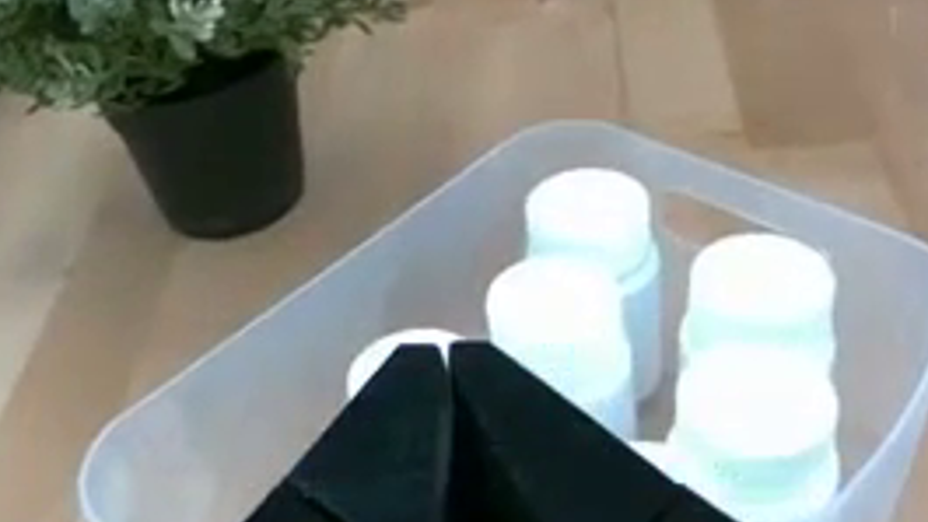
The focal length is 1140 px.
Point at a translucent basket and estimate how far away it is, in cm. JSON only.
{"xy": [204, 446], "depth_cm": 31.5}
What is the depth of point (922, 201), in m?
0.412
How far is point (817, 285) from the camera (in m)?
0.290
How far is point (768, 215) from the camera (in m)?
0.316
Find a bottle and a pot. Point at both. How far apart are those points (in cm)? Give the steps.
Bottle: pixel (555, 296), depth ≈ 30.8 cm
Pot: pixel (211, 138), depth ≈ 43.6 cm
Gap in the image plane ≈ 11.5 cm
Depth gap = 43.6 - 30.8 = 12.8 cm
Total distance = √(gap in the image plane² + depth gap²) = √(11.5² + 12.8²) = 17.2 cm
